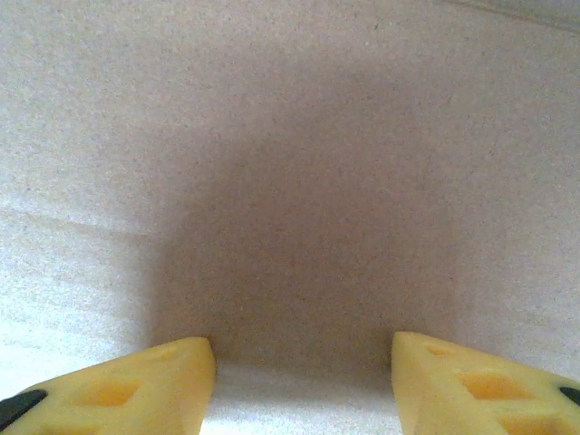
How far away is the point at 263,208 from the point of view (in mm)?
89

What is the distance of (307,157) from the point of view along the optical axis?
87mm

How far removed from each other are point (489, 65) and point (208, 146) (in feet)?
0.23

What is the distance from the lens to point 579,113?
0.09 meters

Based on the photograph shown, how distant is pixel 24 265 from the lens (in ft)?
0.29

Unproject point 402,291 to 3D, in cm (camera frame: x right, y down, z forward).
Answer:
(2.9, 1.8, 9.2)

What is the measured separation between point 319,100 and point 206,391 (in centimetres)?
7.9

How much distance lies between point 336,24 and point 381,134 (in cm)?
2.8

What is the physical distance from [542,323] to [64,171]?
0.13 meters

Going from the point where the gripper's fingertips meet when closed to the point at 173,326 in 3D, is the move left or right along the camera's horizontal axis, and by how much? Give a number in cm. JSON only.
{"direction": "left", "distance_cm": 3.2}

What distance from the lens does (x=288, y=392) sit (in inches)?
3.76

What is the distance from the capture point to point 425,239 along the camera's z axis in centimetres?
9.1

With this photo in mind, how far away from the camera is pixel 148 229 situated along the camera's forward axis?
0.291ft

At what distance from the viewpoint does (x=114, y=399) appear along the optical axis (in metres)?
0.07

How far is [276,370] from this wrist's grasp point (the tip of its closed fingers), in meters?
0.008

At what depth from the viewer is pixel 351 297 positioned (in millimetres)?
92

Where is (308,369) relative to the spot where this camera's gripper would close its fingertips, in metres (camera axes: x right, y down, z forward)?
(0.003, 0.005, 0.002)

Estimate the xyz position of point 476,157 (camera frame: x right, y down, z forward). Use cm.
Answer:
(4.6, -1.6, 8.8)

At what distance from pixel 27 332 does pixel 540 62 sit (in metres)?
0.14

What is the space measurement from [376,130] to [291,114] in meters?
0.02

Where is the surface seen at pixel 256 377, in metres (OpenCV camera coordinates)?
(-0.009, 0.041, 0.095)
